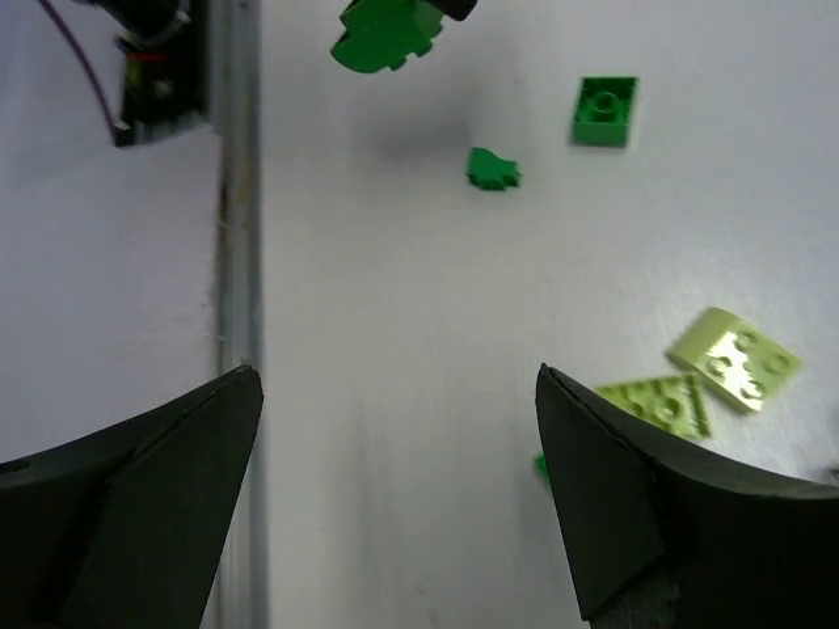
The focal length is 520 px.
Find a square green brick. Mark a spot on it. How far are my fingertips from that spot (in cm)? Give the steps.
Where the fingertips would meet: pixel (398, 379), depth ≈ 14.9 cm
Square green brick: pixel (741, 363), depth ≈ 23.7 cm
Forward = object depth - fingertip depth = 23.7 - 14.9 = 8.8 cm
Right of the fingertips ≈ 15.6 cm
Down from the fingertips ≈ 0.3 cm
Distance = √(forward² + right² + down²) = √(8.8² + 15.6² + 0.3²) = 17.9 cm
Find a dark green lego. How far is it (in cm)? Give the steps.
Pixel: (604, 105)
Opposite edges: (598, 145), (608, 78)
Span in pixels = √((608 - 598)² + (145 - 78)²) = 68 px
Physical span ≈ 3.7 cm
Depth = focal length × physical span / span in pixels = 520 × 3.7 / 68 = 28.3 cm
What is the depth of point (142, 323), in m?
0.406
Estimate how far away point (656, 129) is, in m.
0.298
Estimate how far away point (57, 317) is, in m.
0.445
